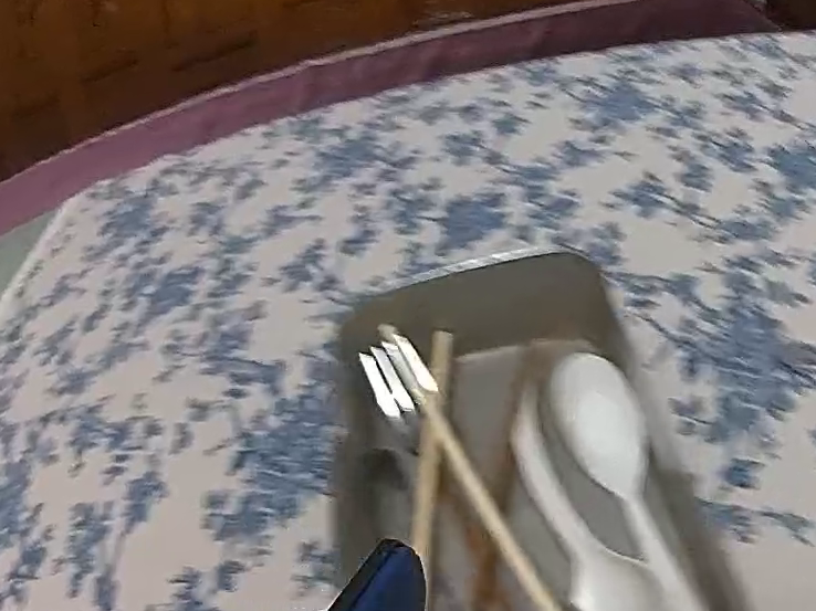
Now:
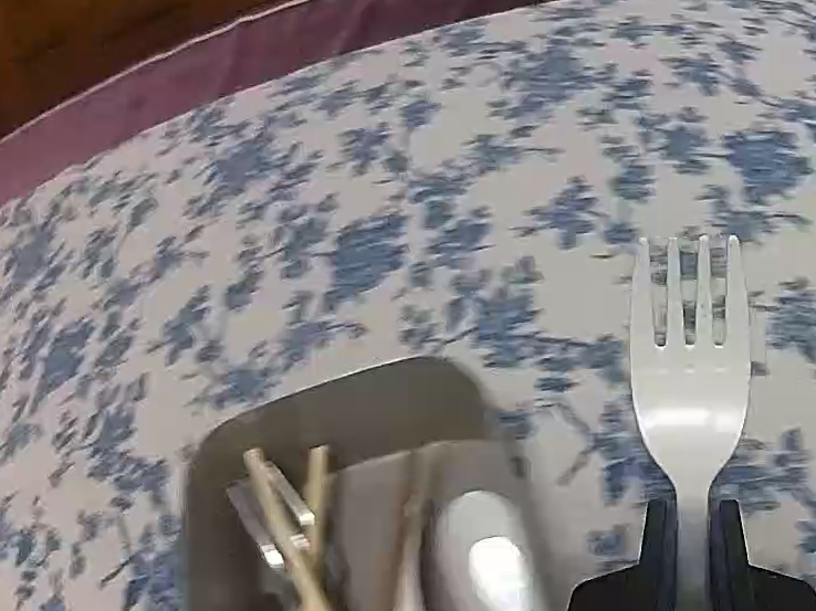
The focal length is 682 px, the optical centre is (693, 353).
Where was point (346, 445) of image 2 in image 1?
[467, 335]
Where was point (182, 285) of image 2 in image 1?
[298, 238]
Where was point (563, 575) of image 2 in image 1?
[655, 424]
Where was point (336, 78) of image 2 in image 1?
[429, 98]
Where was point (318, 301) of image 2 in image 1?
[430, 249]
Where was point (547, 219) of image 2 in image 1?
[627, 198]
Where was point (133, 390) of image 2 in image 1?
[249, 313]
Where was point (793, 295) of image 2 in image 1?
out of view
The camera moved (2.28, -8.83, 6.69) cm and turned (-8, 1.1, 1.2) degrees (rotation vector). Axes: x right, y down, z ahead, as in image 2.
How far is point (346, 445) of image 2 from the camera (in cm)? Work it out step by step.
In image 1: (467, 335)
Lens distortion: too large to triangulate
Depth ≈ 24.6 cm
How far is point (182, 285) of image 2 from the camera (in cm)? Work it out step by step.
In image 1: (298, 238)
Lens distortion: too large to triangulate
Depth ≈ 32.5 cm
